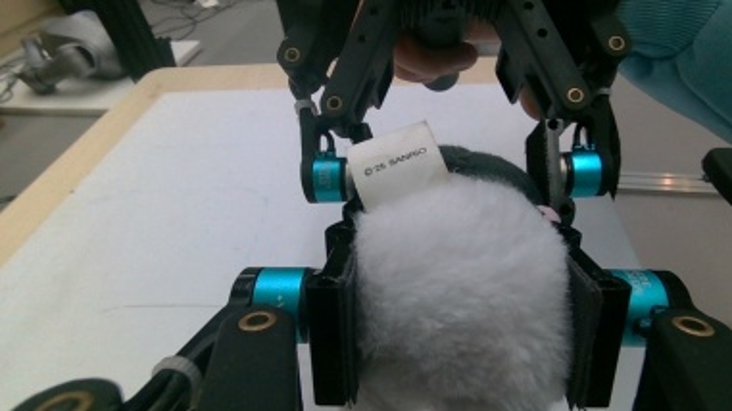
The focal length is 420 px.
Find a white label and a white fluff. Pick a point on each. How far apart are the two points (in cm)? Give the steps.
White label: pixel (396, 166), depth: about 9.9 cm
White fluff: pixel (465, 331), depth: about 7.6 cm
Difference in the image plane: about 3.6 cm
Depth difference = 9.9 - 7.6 = 2.3 cm
Straight-line distance = sqrt(difference in the image plane^2 + depth difference^2) = sqrt(3.6^2 + 2.3^2) = 4.3 cm
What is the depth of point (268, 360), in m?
0.058
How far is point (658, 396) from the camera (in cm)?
6.7
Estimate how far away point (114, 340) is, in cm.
28.5
